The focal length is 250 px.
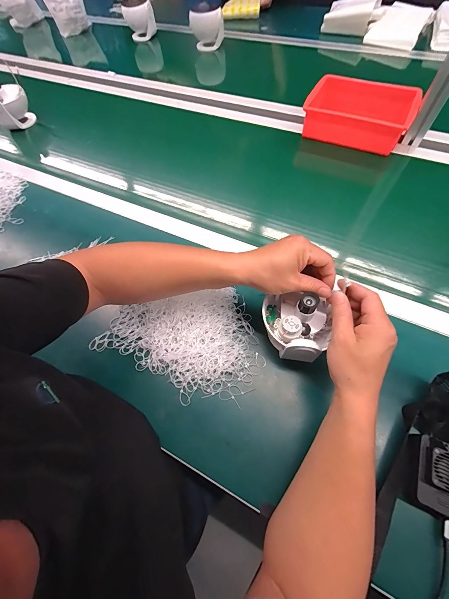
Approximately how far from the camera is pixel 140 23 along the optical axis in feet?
3.357

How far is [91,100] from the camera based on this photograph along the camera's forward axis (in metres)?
0.869

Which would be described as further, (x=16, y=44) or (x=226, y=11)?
(x=16, y=44)

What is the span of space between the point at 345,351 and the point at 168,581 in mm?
272

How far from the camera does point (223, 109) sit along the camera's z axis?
2.570ft

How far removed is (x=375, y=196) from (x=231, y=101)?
53.9 centimetres

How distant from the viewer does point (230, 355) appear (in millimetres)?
402

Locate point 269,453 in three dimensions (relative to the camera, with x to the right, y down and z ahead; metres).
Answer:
(0.063, 0.214, 0.346)

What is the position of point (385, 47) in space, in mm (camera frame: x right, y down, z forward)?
(551, -861, 855)

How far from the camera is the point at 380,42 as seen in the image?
863mm

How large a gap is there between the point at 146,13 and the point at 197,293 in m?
1.270

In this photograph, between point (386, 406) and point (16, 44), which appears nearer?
point (386, 406)

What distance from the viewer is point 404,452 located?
1.059 ft

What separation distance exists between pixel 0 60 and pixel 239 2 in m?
1.035

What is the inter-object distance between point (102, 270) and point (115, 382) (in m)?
0.199

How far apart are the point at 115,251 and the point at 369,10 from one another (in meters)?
1.249

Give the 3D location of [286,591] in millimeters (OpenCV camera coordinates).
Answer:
(59, 281, 241)

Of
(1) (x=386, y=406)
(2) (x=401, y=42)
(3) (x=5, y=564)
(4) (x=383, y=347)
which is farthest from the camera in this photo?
(2) (x=401, y=42)

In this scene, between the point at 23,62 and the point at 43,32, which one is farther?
the point at 43,32

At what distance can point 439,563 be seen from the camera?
0.928 ft

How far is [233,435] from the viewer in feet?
1.194

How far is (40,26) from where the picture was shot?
1298 mm

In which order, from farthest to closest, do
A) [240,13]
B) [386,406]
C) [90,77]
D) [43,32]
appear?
[43,32]
[240,13]
[90,77]
[386,406]
